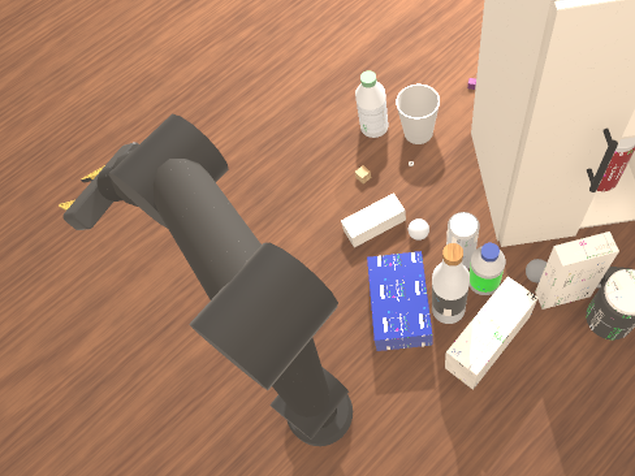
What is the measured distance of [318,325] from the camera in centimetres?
50.6

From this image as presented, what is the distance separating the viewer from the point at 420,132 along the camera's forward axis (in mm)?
1219

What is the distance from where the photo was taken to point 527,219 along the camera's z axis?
104.0 cm

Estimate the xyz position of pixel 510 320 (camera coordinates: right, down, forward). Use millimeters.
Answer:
(311, 133, 967)

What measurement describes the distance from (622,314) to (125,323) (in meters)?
0.87

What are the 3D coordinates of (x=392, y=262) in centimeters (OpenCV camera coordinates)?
(13.4, 4.3, 108.7)

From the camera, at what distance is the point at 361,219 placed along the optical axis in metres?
1.16

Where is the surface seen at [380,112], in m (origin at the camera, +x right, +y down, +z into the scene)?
(0.127, -0.248, 1.226)

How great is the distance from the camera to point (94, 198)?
0.76m

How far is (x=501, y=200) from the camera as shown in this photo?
3.430ft

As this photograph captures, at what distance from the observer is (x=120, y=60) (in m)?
1.50

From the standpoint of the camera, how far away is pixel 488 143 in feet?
3.57

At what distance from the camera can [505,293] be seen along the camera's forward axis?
990mm
